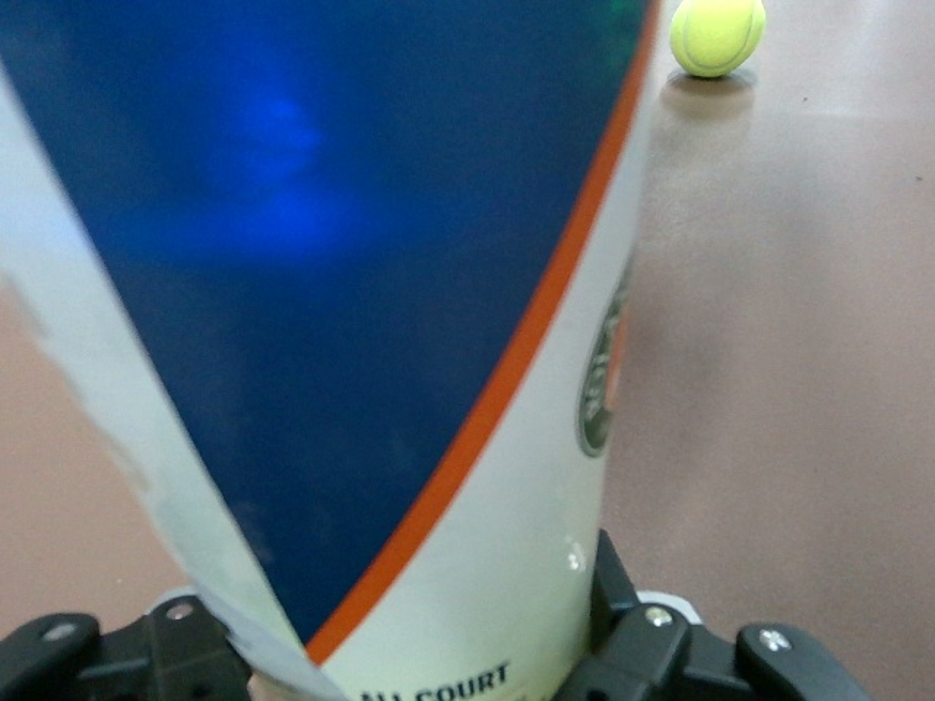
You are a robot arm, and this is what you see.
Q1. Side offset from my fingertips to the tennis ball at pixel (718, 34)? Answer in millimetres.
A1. Right 193 millimetres.

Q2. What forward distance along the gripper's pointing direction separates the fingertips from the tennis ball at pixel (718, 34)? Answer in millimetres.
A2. 280 millimetres.

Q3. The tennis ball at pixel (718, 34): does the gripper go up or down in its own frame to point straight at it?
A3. Up.

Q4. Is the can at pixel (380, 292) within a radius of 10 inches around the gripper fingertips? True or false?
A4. True.

